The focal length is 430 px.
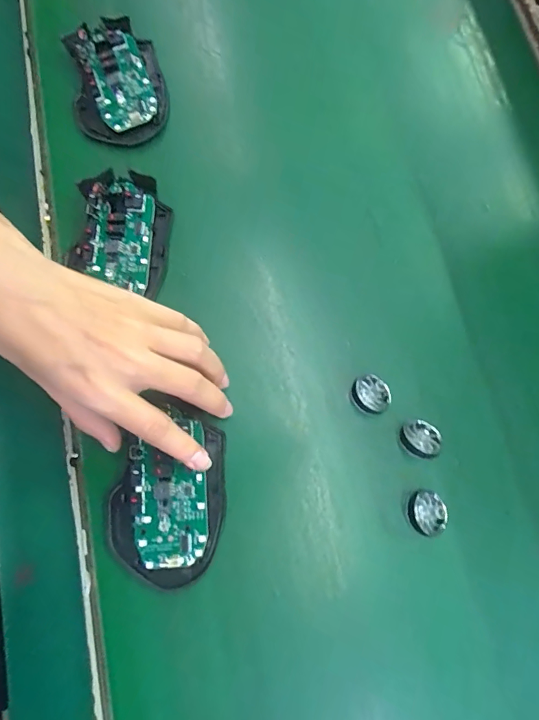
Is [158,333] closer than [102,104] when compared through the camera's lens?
Yes

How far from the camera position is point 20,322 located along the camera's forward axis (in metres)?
0.219

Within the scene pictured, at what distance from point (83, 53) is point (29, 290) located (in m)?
0.269

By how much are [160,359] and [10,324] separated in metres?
0.076

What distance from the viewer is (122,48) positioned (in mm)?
363

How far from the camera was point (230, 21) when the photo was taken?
1197mm

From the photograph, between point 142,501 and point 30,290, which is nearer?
point 30,290

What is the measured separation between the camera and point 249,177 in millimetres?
1558

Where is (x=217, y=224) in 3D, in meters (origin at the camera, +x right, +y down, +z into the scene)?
(-0.199, -0.524, 1.657)

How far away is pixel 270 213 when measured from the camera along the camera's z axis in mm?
1589

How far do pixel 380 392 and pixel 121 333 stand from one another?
162 mm

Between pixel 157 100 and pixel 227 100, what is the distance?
1.237 m

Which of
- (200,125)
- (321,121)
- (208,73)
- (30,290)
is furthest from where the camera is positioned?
(200,125)

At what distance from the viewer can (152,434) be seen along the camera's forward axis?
24.2 cm

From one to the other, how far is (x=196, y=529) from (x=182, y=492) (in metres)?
0.024

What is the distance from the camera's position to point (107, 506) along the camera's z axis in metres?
0.282

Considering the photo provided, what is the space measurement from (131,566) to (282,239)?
1465 mm

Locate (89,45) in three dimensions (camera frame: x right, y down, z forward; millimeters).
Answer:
(-152, -265, 363)

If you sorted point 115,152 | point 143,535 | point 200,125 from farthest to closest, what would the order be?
point 200,125, point 115,152, point 143,535

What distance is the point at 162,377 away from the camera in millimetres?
236

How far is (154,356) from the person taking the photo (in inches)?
9.41

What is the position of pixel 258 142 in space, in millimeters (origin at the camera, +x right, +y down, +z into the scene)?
(-38, -731, 1444)

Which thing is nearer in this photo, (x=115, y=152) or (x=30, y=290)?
(x=30, y=290)
